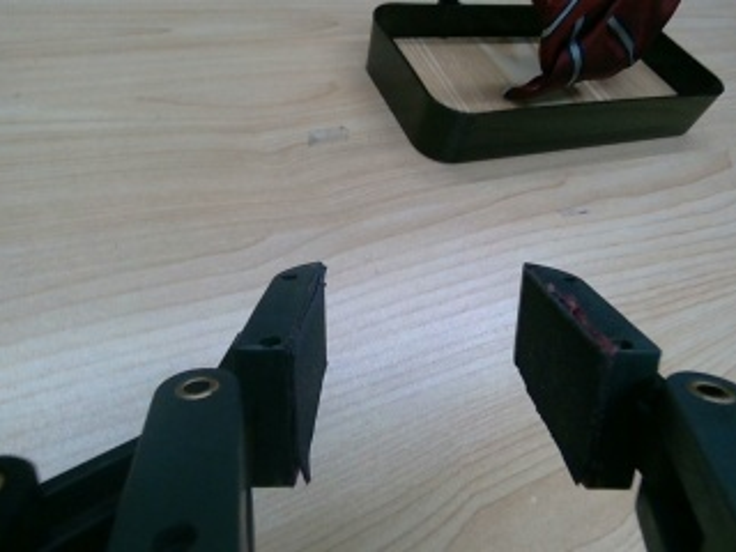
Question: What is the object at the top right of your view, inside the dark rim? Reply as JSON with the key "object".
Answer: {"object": "dark red fabric with pale blue stripes"}

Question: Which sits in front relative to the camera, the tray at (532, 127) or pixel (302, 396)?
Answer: pixel (302, 396)

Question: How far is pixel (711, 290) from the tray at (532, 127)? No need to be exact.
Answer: 11 cm

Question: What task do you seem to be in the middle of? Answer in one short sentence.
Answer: I seem to be moving a dark red striped cloth into or out of a shallow dark frame, with my gripper open and empty.

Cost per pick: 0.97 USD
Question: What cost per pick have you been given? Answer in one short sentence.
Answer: The cost per pick is 0.97 USD.

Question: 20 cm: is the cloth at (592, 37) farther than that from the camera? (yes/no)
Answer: yes

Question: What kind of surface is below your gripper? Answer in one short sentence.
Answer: It is a light-coloured surface with a wood grain.

